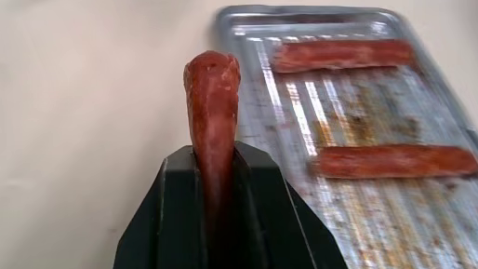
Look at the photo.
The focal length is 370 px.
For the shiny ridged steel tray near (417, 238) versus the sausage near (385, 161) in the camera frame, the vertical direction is down.
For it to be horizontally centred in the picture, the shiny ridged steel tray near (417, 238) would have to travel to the left.
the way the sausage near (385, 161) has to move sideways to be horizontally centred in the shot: left.
